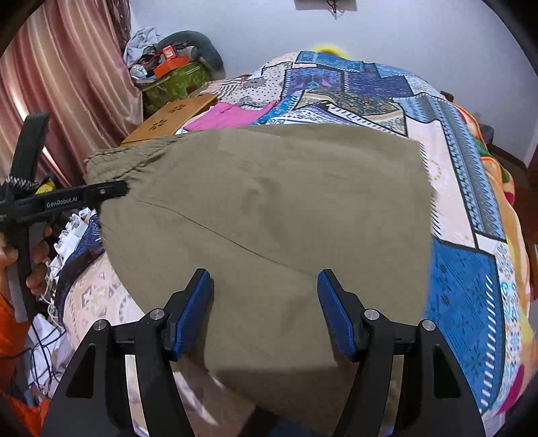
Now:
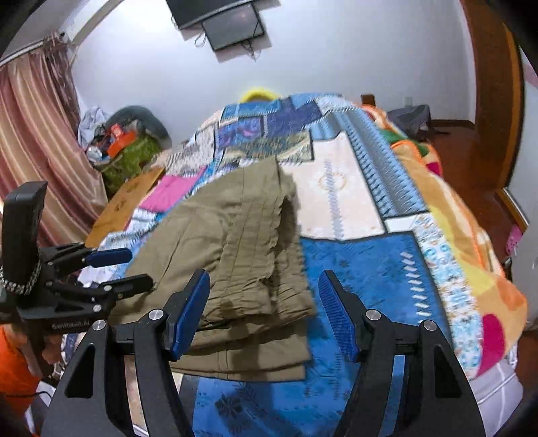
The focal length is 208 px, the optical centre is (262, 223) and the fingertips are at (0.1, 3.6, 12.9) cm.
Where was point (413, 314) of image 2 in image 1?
[484, 344]
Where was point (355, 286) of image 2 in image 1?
[450, 297]
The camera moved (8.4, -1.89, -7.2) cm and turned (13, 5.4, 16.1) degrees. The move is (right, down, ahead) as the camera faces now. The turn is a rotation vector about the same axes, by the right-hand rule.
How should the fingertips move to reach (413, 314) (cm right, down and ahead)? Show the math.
Same point in image 1: (484, 344)
Lens distortion: too large to triangulate
Depth by eye ≈ 15.0 cm
Right of the camera ≈ 14.9 cm
Down from the camera ≈ 9.1 cm
Offset = (right, down, depth) - fingertips = (14.9, 9.1, 15.0) - (0.1, 3.6, 12.9) = (14.8, 5.5, 2.1) cm
Between the fingers? no
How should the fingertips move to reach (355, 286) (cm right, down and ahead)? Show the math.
Same point in image 1: (450, 297)
Lens distortion: too large to triangulate
Depth by eye ≈ 20.1 cm
Right of the camera ≈ 10.0 cm
Down from the camera ≈ 6.8 cm
Offset = (right, down, depth) - fingertips = (10.0, 6.8, 20.1) - (0.1, 3.6, 12.9) = (9.9, 3.2, 7.2) cm
Between the fingers? no
